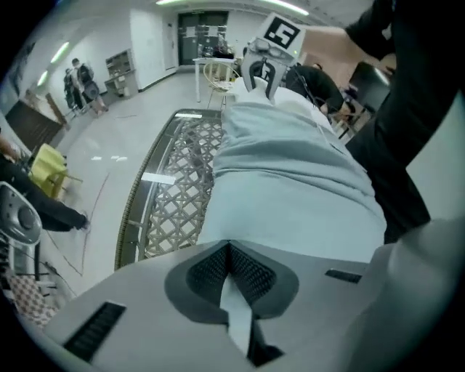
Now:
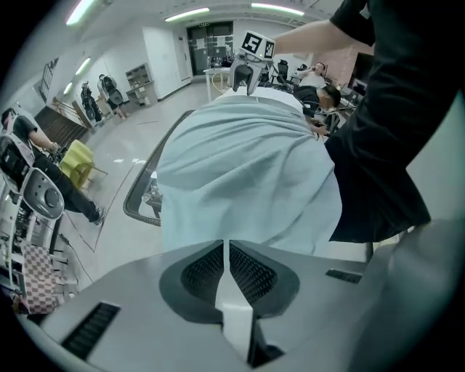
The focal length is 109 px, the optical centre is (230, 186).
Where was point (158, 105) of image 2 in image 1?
[138, 97]
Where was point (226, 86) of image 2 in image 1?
[214, 78]
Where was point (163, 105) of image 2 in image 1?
[144, 97]
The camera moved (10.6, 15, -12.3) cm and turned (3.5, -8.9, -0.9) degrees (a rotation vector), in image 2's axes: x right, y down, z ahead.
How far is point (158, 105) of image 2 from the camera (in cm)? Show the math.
In image 1: (138, 97)
Lens distortion: too large to triangulate
Depth ≈ 237.3 cm
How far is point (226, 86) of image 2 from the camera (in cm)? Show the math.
In image 1: (214, 78)
Lens distortion: too large to triangulate
Depth ≈ 264.8 cm
